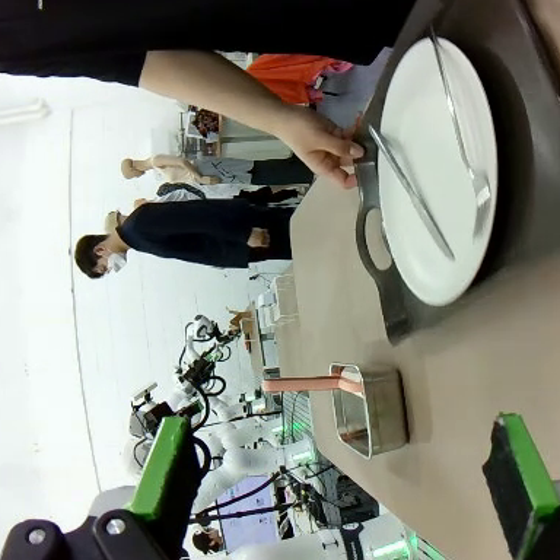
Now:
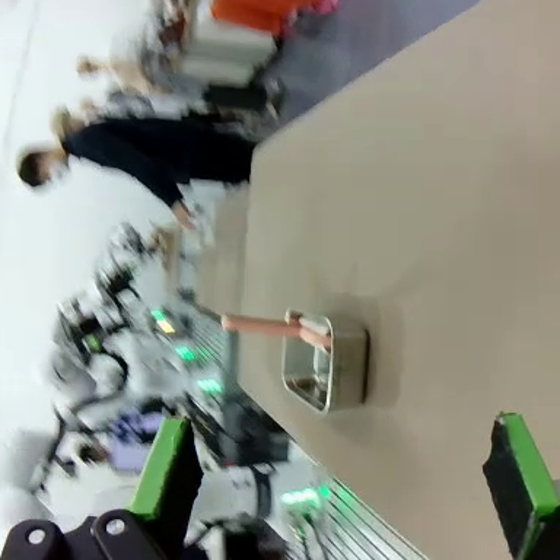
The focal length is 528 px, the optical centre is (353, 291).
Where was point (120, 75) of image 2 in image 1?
[166, 171]
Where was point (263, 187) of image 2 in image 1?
[301, 251]
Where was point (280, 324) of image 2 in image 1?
[324, 378]
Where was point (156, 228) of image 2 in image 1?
[235, 315]
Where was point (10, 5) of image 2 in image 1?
[46, 122]
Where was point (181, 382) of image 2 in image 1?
[277, 458]
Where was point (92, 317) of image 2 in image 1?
[163, 403]
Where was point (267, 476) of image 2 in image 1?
[356, 533]
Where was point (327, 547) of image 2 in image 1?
out of view
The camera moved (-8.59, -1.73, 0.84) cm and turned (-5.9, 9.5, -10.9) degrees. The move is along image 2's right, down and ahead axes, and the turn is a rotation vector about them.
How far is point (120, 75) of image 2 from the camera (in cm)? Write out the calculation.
In image 1: (166, 171)
Lens distortion: too large to triangulate
Depth ≈ 376.6 cm
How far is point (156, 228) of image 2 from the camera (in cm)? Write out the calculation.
In image 1: (235, 315)
Lens distortion: too large to triangulate
Depth ≈ 429.6 cm
